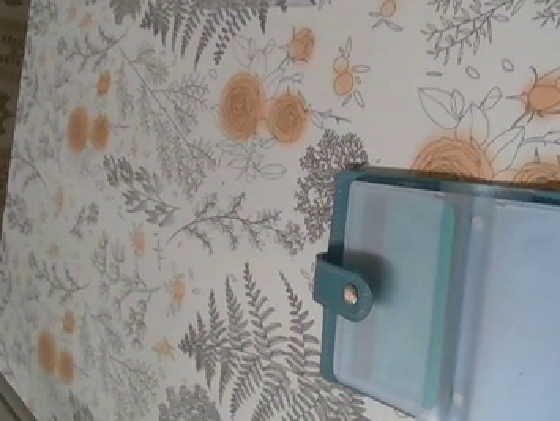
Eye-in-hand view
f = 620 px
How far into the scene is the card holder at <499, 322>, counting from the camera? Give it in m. 0.237 m
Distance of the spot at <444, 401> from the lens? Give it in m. 0.254 m
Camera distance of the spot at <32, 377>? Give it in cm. 58.5 cm
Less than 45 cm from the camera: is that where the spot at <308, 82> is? Yes
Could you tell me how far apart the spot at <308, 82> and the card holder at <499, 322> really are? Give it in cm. 15.7 cm
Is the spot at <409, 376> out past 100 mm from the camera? Yes
